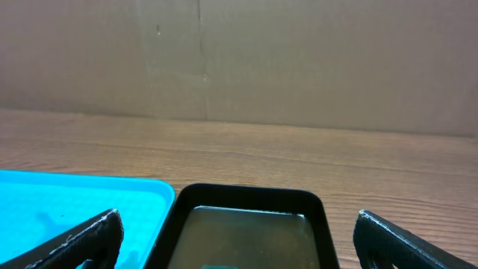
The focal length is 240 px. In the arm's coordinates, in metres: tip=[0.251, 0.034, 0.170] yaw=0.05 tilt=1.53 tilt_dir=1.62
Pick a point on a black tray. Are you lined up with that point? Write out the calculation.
Black tray: pixel (250, 197)
Where the gripper would land if lowered vertically: below the image
Gap right in the image ≈ 0.018 m
Gap up in the image ≈ 0.195 m
Image right, in the arm's axes = (cos(yaw), sin(yaw)) = (cos(0.05), sin(0.05)) = (0.999, 0.050)
Image up, in the arm's axes = (-sin(yaw), cos(yaw)) = (-0.050, 0.999)
Move = gap right * image right + gap up * image up = 0.018 * (0.999, 0.050) + 0.195 * (-0.050, 0.999) = (0.008, 0.196) m
Target = tip + move = (0.251, 0.034) + (0.008, 0.196) = (0.259, 0.230) m
Length of the move = sqrt(0.008^2 + 0.196^2) = 0.196 m
Lined up (within 0.02 m)? 0.196 >= 0.02, so no
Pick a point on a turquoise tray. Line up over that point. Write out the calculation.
Turquoise tray: pixel (75, 197)
Where the gripper would land if lowered vertically: below the image
Gap right in the image ≈ -0.252 m
Gap up in the image ≈ 0.218 m
Image right, in the arm's axes = (cos(yaw), sin(yaw)) = (cos(0.05), sin(0.05)) = (0.999, 0.050)
Image up, in the arm's axes = (-sin(yaw), cos(yaw)) = (-0.050, 0.999)
Move = gap right * image right + gap up * image up = -0.252 * (0.999, 0.050) + 0.218 * (-0.050, 0.999) = (-0.263, 0.205) m
Target = tip + move = (0.251, 0.034) + (-0.263, 0.205) = (-0.012, 0.239) m
Length of the move = sqrt((-0.263)^2 + 0.205^2) = 0.333 m
Lined up before the move (within 0.02 m)? 0.333 >= 0.02, so no
